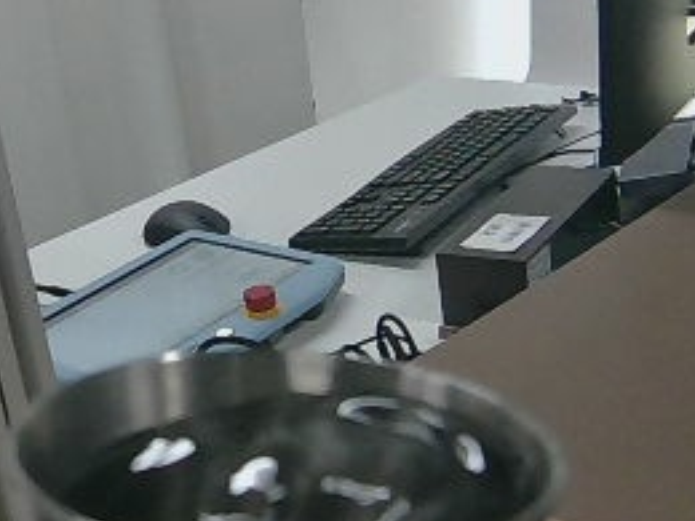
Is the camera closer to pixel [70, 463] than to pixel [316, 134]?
Yes
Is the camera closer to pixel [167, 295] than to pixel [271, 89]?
Yes
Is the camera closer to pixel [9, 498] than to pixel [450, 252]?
Yes
